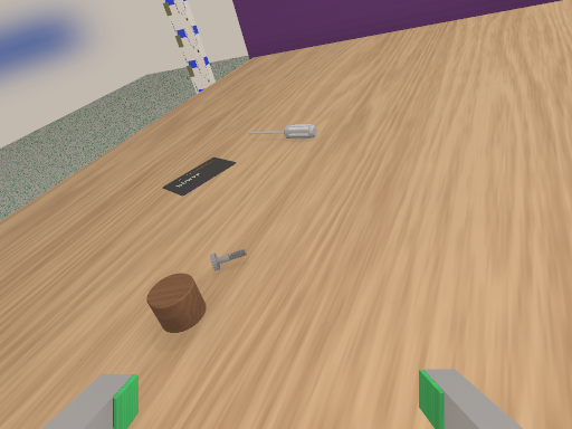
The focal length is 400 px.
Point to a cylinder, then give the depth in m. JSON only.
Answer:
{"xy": [177, 303], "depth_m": 0.276}

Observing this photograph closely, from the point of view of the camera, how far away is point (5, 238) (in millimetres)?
511

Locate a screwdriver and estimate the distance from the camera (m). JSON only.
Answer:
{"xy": [295, 132], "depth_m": 0.527}

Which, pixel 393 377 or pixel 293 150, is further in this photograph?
pixel 293 150

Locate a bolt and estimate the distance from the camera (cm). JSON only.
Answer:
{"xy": [226, 258], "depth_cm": 33.6}

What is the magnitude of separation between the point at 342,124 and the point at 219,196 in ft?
0.65

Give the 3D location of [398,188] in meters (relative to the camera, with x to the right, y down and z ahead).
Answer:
(0.104, -0.024, 0.374)

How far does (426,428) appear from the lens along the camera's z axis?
0.19 meters

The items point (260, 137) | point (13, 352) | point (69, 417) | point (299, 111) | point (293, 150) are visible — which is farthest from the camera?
point (299, 111)

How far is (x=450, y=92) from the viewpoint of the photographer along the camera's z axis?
0.54 metres

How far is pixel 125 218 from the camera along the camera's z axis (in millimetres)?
470

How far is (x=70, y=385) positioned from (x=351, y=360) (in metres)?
0.19

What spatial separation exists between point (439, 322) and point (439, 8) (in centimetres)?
84.8

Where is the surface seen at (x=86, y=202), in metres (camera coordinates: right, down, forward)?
(-0.268, -0.016, 0.541)

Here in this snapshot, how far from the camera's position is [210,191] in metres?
0.47

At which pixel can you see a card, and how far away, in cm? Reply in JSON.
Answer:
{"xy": [198, 175], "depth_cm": 51.8}

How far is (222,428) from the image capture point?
219mm

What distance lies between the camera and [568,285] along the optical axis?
0.24 m

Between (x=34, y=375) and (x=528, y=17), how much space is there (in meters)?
0.91

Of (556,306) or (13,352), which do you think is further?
(13,352)

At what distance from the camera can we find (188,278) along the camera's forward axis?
295 mm
